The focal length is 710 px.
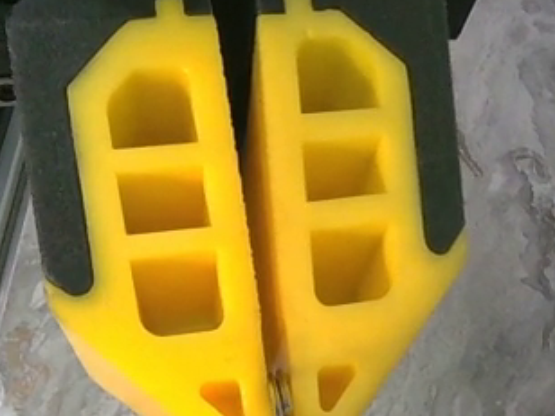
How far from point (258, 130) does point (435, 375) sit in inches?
9.87

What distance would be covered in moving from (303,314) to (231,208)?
1.6 cm

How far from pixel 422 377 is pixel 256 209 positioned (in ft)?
0.80

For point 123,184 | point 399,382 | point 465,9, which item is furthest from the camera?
point 399,382

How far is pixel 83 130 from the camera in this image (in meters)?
0.09

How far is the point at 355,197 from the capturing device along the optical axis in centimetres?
9.9

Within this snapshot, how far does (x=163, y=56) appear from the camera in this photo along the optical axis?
9.0cm

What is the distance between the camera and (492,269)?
361mm

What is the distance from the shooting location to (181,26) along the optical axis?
9.2 cm

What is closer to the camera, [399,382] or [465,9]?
[465,9]

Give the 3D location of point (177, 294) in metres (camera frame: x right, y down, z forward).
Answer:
(-0.013, 0.011, 0.091)

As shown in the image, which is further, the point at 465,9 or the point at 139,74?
the point at 465,9

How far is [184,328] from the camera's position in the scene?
9.6cm

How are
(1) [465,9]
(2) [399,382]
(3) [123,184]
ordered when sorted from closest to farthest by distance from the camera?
1. (3) [123,184]
2. (1) [465,9]
3. (2) [399,382]

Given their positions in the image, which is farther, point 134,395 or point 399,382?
point 399,382

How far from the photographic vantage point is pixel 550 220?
0.39 metres

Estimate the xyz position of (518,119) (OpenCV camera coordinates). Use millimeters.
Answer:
(149, -54, 439)

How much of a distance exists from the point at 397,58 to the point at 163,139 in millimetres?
34

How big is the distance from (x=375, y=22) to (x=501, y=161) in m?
0.34

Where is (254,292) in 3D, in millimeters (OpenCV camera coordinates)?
(-3, 11, 87)

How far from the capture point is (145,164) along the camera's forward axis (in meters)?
0.09

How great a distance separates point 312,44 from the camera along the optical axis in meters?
0.09
